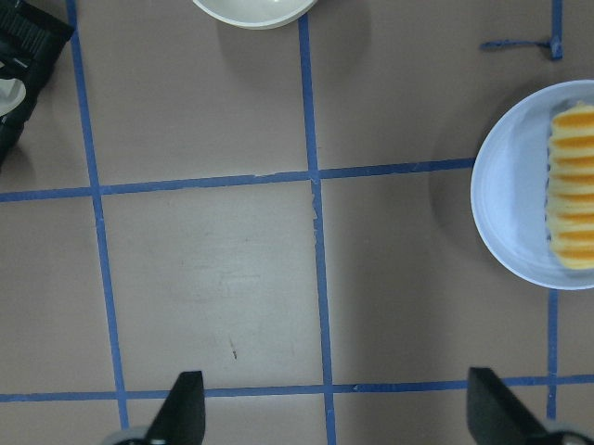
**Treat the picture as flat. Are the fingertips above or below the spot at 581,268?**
below

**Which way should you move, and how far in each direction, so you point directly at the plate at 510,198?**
right by 8.0 inches; up by 2.1 inches

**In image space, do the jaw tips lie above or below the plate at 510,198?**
below

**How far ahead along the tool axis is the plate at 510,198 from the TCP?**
11.2 inches

